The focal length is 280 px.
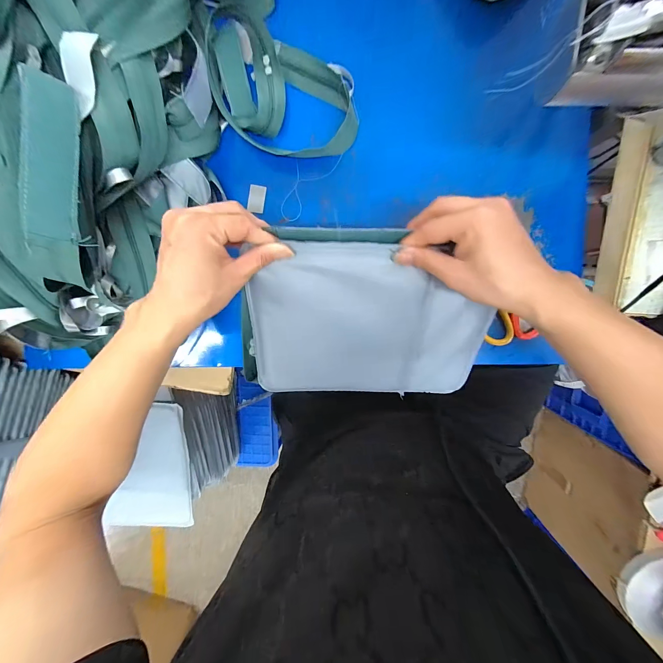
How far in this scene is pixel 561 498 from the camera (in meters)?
0.925

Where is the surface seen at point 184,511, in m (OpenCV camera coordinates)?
(-0.320, 0.393, 0.618)

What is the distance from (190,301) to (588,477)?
3.847 ft

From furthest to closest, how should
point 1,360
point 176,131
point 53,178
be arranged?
1. point 1,360
2. point 176,131
3. point 53,178

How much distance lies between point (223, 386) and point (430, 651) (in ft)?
1.464

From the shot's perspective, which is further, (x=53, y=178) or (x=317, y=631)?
(x=53, y=178)

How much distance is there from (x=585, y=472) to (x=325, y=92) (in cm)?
118.6

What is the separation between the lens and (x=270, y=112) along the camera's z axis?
1.278ft

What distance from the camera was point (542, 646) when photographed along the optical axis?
0.160 metres

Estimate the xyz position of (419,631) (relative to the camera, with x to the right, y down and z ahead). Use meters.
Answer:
(0.048, 0.163, 0.154)

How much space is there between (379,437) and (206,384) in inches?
12.90

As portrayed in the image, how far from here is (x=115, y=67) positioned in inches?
12.63

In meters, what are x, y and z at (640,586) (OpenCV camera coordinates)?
(0.725, 0.598, 0.666)

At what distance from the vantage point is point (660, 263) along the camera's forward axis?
1.076 feet

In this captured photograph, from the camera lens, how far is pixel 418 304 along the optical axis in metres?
0.351

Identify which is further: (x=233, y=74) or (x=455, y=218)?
(x=233, y=74)

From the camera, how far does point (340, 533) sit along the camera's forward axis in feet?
0.709

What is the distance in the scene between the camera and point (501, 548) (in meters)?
0.219

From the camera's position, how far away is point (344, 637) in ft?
0.531

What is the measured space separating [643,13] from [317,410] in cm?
46.8

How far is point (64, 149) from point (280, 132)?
26.6 centimetres

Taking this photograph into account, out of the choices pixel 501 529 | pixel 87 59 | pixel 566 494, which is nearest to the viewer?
pixel 501 529

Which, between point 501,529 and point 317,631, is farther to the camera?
point 501,529
